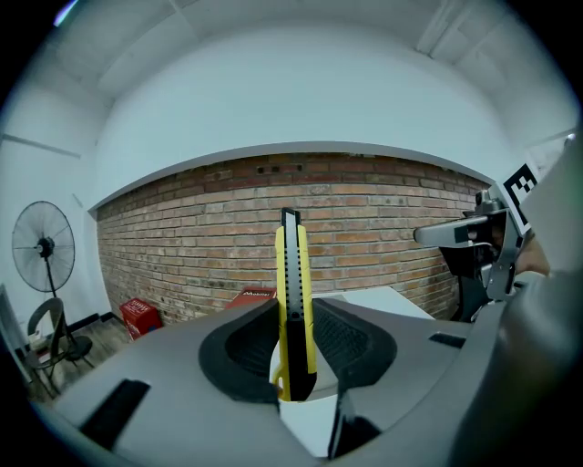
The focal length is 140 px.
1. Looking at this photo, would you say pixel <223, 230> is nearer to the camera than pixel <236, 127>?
No.
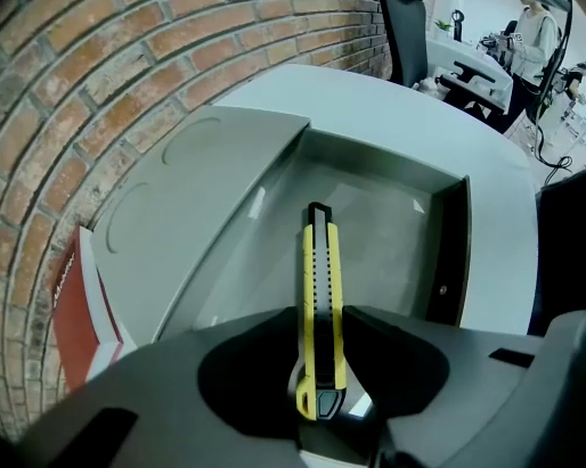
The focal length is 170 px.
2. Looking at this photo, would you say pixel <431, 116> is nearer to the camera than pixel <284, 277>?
No.
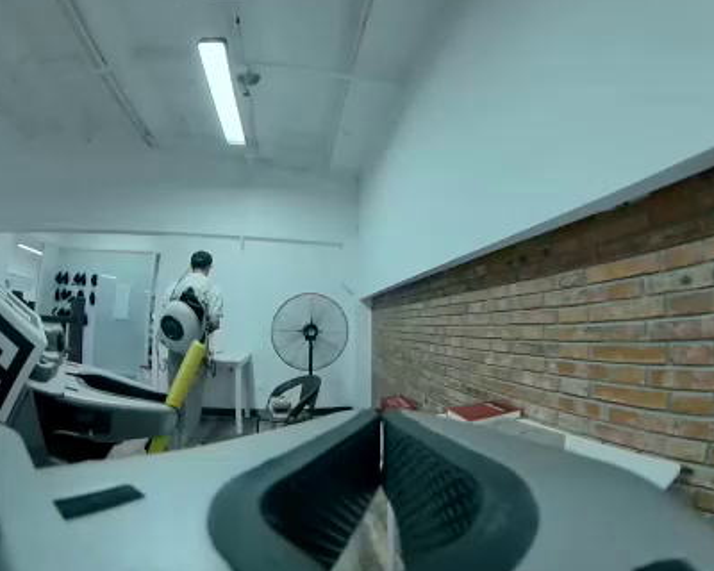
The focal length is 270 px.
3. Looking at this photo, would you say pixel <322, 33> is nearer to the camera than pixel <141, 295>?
Yes.
